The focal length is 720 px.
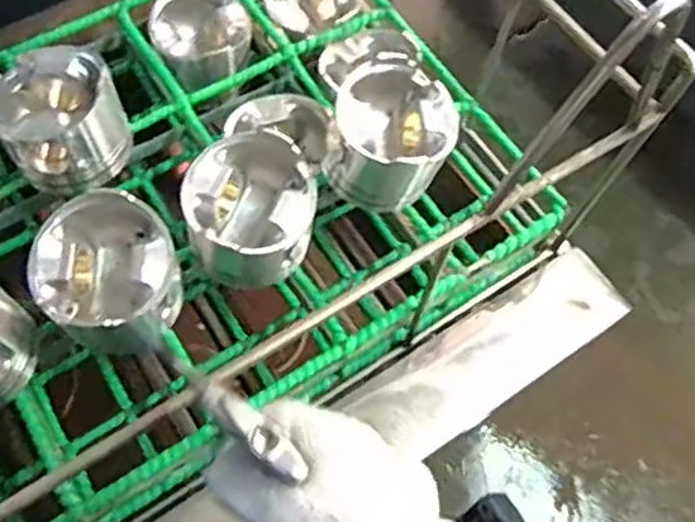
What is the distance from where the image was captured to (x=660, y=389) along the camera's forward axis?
148.6 centimetres

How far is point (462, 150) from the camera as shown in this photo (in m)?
0.859

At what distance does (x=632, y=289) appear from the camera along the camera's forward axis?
1.549 metres

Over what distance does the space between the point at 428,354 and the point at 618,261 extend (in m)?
0.989

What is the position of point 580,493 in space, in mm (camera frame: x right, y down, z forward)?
(431, 429, 1379)

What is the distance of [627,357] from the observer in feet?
4.946

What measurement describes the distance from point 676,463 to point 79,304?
4.103ft

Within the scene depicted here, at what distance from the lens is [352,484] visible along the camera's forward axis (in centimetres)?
35.8

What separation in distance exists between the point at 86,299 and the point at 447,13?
1.471 metres

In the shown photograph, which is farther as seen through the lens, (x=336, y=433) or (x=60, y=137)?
(x=60, y=137)

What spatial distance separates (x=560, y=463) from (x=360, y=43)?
3.138 feet

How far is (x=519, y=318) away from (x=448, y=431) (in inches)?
5.28

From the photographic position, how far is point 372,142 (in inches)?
25.20

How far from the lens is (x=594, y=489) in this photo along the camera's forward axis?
4.539 feet

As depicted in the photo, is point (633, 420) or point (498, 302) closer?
point (498, 302)

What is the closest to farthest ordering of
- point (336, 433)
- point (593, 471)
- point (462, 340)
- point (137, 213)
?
point (336, 433) < point (137, 213) < point (462, 340) < point (593, 471)

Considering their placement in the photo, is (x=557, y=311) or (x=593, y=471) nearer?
(x=557, y=311)

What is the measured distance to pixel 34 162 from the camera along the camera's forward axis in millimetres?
641

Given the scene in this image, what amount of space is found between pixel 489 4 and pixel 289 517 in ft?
5.390

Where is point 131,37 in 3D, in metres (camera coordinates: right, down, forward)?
(-0.248, -0.256, 0.806)

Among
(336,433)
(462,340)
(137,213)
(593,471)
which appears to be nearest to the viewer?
(336,433)

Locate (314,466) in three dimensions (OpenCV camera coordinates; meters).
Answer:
(-0.017, 0.102, 0.365)

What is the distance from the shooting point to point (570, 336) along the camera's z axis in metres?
0.731
